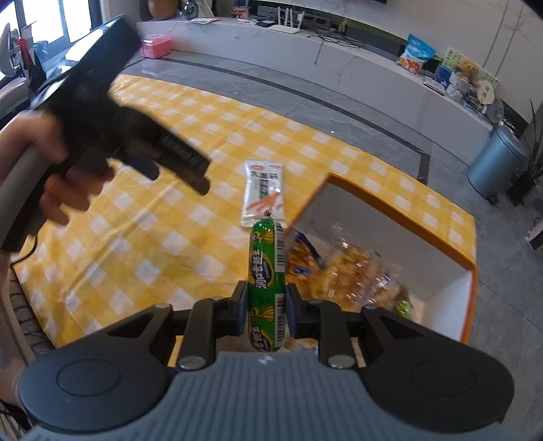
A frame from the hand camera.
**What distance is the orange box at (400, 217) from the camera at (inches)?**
about 9.4 inches

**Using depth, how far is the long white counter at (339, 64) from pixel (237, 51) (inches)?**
about 30.5 inches

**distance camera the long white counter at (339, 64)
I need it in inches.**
about 49.3 inches

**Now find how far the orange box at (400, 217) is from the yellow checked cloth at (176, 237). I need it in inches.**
about 10.2 inches

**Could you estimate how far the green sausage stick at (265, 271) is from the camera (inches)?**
about 4.8 inches

